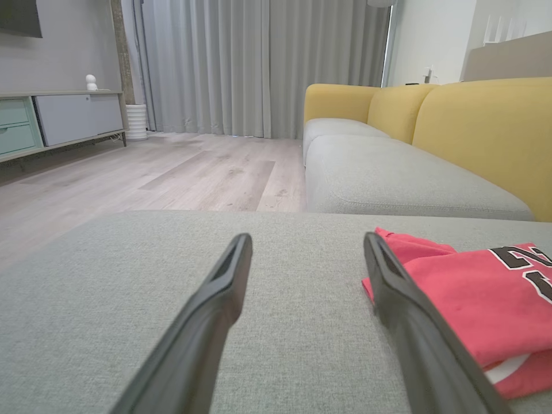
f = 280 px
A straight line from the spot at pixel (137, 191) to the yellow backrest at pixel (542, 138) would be 1.80 m long.
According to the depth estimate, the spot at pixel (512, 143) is 0.79 m from the camera.
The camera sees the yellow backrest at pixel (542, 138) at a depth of 0.68 m.
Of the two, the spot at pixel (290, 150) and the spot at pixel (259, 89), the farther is the spot at pixel (259, 89).
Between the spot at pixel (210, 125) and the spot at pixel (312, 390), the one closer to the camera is the spot at pixel (312, 390).
